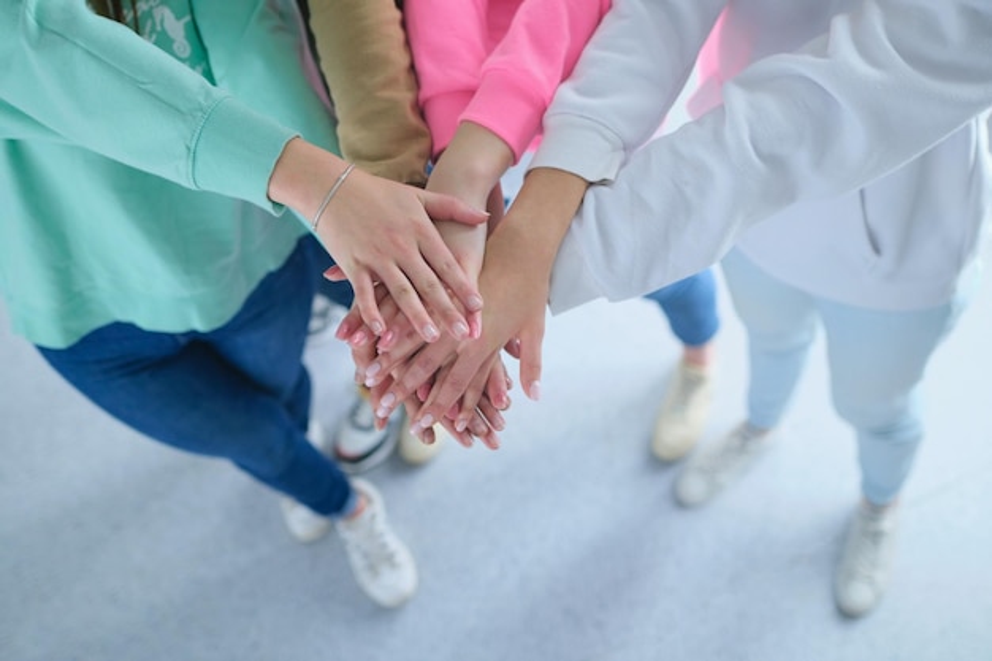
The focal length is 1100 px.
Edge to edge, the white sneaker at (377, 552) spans 80 millimetres.
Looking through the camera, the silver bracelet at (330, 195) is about 976 millimetres away.
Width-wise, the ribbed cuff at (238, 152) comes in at 91 millimetres.
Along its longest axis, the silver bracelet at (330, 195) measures 69 millimetres.
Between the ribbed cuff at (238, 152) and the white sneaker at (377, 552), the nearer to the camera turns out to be the ribbed cuff.
